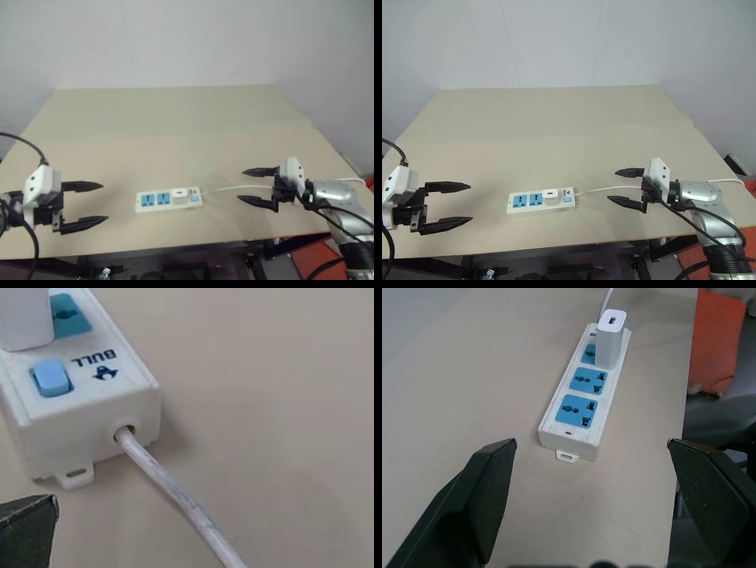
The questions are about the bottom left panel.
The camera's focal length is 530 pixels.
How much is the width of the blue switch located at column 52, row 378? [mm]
13
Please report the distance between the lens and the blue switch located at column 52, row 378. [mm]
188
